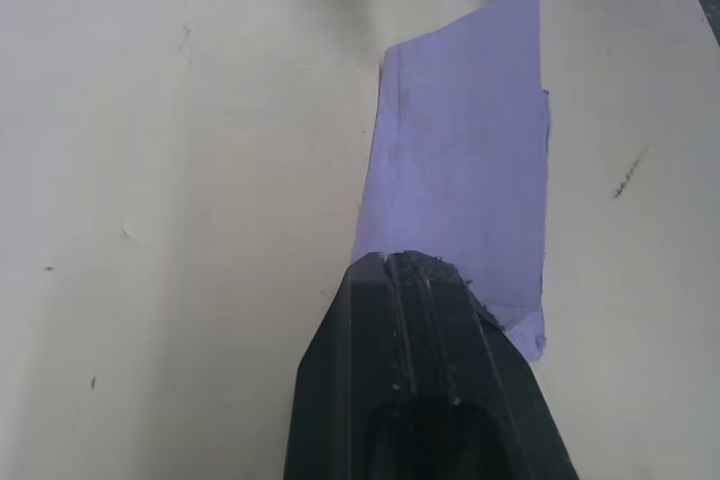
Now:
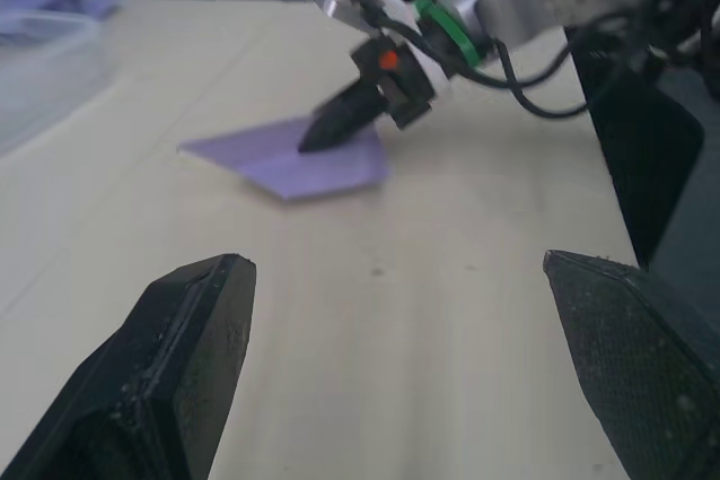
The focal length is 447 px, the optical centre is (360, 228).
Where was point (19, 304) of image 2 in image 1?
out of view
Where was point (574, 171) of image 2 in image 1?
out of view
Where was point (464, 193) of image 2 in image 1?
out of view
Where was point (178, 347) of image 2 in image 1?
on the gripper
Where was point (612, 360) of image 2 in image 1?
on the gripper
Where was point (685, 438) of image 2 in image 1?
on the gripper
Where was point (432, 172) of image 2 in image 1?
out of view
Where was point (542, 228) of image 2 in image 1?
out of view
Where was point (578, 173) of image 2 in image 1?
out of view
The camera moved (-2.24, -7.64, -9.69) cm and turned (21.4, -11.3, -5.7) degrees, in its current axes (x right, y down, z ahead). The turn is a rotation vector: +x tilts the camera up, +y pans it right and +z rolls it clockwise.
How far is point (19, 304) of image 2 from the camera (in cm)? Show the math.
Same point in image 1: out of view, so can't triangulate
Depth by eye ≈ 27.8 cm
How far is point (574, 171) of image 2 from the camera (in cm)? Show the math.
Same point in image 1: out of view, so can't triangulate
Depth by eye ≈ 34.9 cm
